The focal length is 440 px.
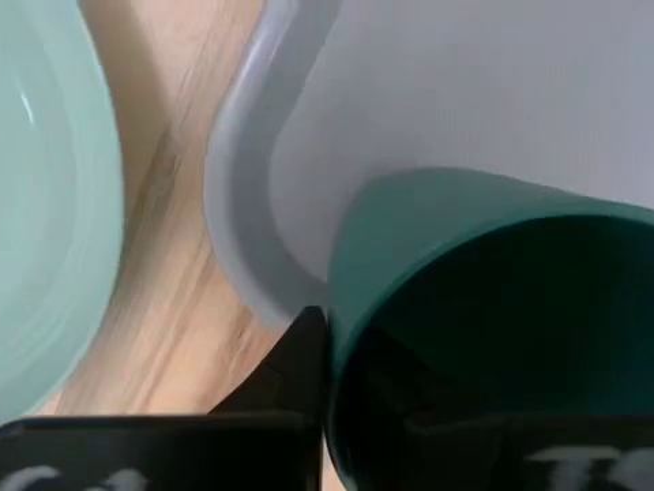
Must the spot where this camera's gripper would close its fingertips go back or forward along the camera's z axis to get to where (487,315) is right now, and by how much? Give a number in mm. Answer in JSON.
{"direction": "forward", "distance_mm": 40}

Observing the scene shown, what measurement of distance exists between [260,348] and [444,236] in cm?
14.5

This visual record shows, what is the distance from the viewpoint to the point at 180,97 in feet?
0.547

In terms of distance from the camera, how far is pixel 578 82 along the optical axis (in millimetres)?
180

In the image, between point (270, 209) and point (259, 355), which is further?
point (259, 355)

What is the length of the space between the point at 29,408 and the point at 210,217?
115mm

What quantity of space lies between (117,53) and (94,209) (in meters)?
0.059

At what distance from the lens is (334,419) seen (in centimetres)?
8.0

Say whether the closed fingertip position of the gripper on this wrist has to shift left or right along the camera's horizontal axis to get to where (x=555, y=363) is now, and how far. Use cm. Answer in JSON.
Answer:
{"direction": "right", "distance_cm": 6.4}

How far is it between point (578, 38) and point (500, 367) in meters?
0.127

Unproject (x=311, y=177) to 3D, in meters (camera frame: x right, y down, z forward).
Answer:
(-0.007, -0.027, 0.180)

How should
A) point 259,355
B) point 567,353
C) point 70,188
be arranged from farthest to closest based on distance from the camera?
point 259,355 > point 70,188 > point 567,353

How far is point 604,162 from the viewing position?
0.190m

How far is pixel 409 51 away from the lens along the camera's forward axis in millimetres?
169

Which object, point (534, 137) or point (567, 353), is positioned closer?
point (567, 353)

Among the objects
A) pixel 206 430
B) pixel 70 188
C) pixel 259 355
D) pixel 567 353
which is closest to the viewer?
pixel 206 430

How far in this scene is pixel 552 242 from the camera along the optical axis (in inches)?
5.32

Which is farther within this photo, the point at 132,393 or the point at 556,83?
the point at 132,393

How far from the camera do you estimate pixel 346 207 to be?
0.185 metres

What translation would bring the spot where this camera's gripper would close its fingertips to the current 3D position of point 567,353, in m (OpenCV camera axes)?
(0.067, 0.010, 0.019)

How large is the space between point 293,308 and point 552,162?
0.121m

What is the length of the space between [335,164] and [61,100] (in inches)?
4.28

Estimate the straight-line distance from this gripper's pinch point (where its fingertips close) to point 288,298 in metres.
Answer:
0.072

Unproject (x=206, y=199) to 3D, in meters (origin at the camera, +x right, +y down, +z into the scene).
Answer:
(-0.044, -0.017, 0.159)

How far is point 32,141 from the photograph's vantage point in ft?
0.543

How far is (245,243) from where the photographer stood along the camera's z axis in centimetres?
16.9

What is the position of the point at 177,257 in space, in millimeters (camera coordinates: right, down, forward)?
(-65, 5, 188)
